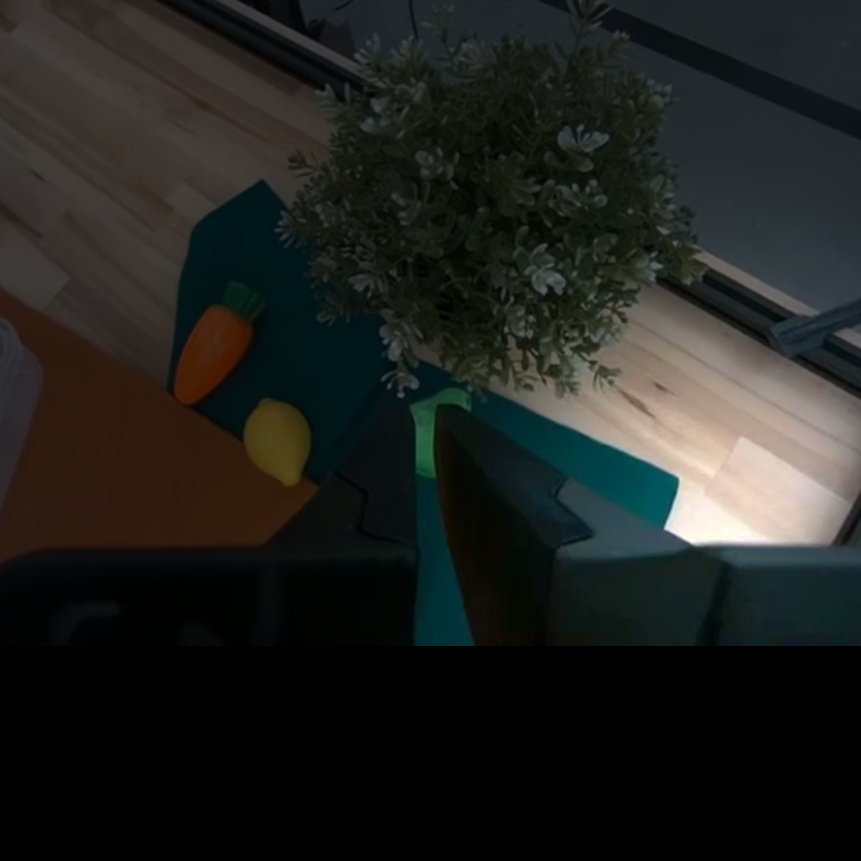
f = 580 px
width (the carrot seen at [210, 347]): 0.041 metres.
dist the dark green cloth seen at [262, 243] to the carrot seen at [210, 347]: 0.097 metres.
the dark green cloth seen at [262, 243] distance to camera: 0.449 metres.
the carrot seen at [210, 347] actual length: 0.092 metres.
